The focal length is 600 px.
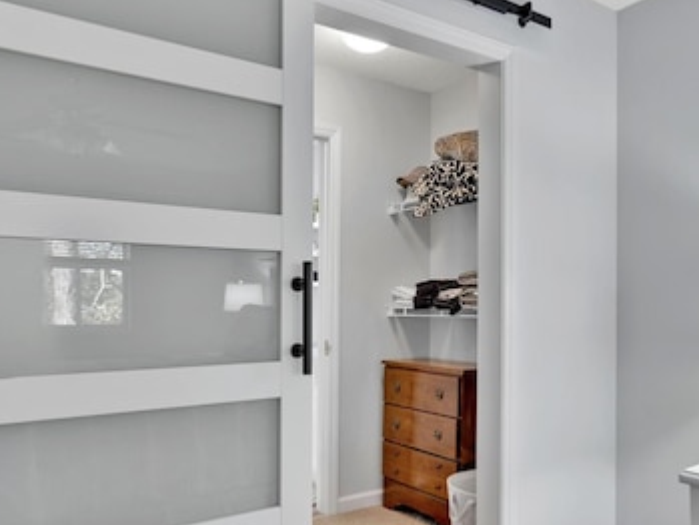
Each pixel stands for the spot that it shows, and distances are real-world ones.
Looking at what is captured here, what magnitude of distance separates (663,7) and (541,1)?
0.56m

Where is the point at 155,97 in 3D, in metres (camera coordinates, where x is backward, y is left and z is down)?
(-1.61, 0.50, -0.42)

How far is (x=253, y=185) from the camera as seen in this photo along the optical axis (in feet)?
5.70

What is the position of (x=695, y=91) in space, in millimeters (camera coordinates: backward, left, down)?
(-2479, -1414, -689)

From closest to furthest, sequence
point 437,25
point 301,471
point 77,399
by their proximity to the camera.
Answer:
point 77,399
point 301,471
point 437,25

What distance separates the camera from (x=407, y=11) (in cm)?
215

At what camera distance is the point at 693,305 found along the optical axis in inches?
94.9

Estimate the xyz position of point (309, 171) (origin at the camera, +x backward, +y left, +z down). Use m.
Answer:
(-1.79, 0.11, -0.26)

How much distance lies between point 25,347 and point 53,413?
0.54 feet

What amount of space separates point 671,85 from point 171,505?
2.50 meters

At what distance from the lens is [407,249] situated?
3833mm

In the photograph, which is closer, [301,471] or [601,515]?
[301,471]

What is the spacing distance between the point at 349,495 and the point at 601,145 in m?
2.34

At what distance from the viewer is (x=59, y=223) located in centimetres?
145

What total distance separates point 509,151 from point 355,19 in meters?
0.77

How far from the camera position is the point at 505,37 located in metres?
2.41

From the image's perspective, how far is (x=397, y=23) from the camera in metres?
2.13

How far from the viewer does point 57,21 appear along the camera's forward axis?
1.48m

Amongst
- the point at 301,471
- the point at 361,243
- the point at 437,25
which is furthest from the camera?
the point at 361,243

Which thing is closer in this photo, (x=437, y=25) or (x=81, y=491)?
(x=81, y=491)

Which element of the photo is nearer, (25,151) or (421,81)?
(25,151)

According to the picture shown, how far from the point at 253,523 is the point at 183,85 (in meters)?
1.19

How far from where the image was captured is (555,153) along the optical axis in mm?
2527
